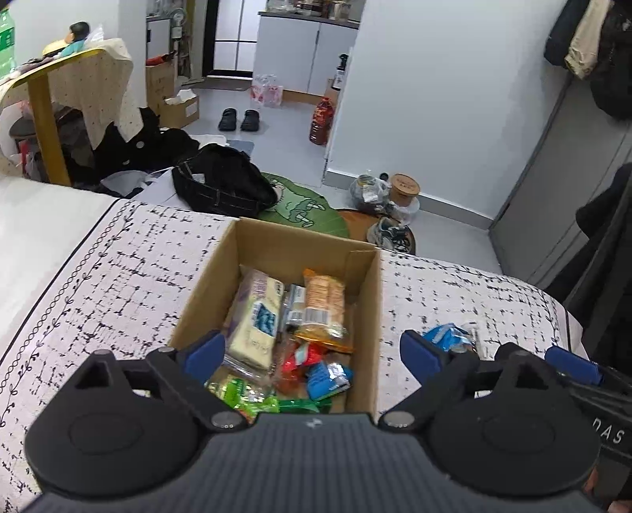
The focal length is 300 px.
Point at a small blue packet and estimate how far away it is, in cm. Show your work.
Position in the image: (327, 379)
Endpoints: (306, 387), (349, 369)
Apparent span = sqrt((349 - 306)^2 + (387 - 369)^2) = 47 px
Physical span: about 4.3 cm
Depth = focal length * physical span / apparent span = 300 * 4.3 / 47 = 27.4 cm
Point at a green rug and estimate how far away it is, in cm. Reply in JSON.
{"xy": [304, 208], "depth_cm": 121.0}
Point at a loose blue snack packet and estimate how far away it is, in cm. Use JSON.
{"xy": [450, 336], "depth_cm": 30.6}
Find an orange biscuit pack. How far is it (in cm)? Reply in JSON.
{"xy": [324, 308], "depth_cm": 26.9}
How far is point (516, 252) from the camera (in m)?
1.124
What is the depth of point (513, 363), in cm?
7.6
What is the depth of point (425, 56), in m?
0.878
